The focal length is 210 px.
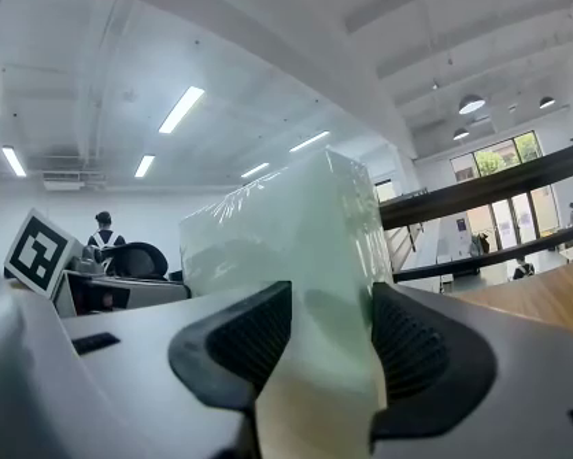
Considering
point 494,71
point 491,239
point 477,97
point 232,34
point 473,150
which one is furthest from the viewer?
point 491,239

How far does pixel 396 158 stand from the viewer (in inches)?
168.89

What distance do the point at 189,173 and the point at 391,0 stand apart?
22.191ft

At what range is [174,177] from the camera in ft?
20.618

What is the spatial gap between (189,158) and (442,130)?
26.124 feet

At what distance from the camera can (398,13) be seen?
5.805 feet

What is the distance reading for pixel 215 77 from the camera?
9.875 ft

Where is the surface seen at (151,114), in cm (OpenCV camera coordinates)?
(-282.9, -212.4, 354.5)

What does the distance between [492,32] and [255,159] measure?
23.579 feet

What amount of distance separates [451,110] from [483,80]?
151.2 centimetres

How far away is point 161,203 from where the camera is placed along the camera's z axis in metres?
6.113

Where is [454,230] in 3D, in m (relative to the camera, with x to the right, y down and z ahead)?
(5.705, 0.306, 5.800)

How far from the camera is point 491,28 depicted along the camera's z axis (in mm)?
1457

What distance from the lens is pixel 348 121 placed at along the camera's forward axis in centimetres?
502.8

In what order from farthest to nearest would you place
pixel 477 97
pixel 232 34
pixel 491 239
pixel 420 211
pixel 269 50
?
pixel 491 239 > pixel 477 97 > pixel 269 50 > pixel 232 34 > pixel 420 211

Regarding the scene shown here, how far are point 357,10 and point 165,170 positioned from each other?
6327 mm

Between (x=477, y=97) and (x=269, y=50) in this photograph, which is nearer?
(x=269, y=50)

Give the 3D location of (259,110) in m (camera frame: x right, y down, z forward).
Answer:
(-0.692, -2.622, 4.213)

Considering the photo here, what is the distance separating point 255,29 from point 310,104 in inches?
152.81

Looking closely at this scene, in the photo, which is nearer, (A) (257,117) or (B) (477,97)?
(B) (477,97)

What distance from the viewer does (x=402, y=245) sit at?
2388mm

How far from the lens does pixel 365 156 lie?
5754mm
